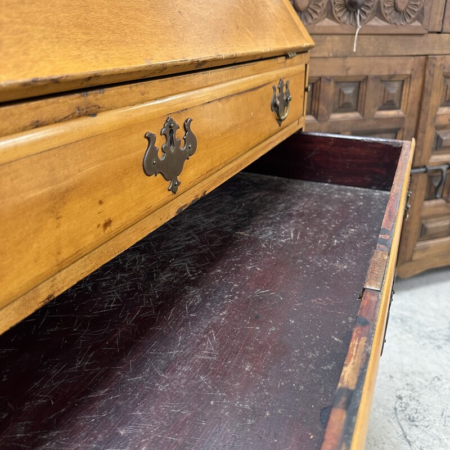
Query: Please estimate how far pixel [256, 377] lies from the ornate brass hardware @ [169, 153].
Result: 26.2 cm
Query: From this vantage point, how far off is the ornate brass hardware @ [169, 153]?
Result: 72.4 cm
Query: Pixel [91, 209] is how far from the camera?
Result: 64.8 cm
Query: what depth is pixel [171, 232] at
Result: 99.5 cm
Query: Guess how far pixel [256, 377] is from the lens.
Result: 71.1 cm
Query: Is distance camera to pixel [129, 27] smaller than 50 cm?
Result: no
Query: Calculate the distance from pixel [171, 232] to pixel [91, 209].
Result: 35.2 cm
